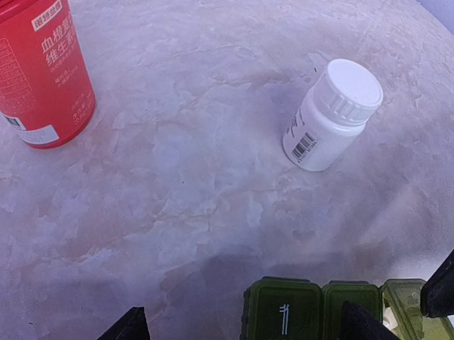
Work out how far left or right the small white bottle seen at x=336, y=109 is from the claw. 39 mm to the right
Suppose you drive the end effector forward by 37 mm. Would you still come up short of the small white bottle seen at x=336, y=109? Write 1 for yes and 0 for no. 1
